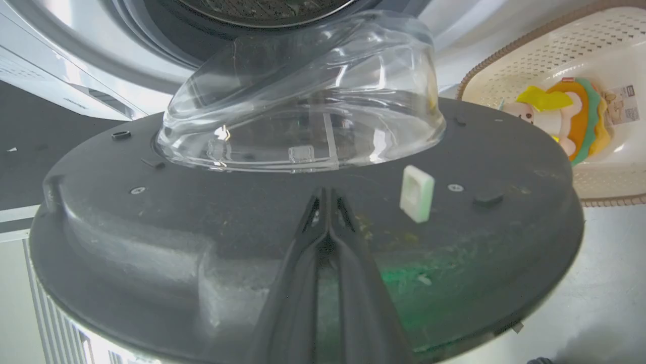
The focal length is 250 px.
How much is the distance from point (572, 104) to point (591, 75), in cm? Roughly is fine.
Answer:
6 cm or so.
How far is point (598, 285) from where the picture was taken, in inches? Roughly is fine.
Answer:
About 16 in.
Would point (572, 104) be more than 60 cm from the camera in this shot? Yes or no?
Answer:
No.
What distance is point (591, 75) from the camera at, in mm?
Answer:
Roughly 329 mm.
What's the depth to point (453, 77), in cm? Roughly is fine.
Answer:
Around 44 cm.
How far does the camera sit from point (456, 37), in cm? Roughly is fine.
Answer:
Roughly 33 cm from the viewpoint.
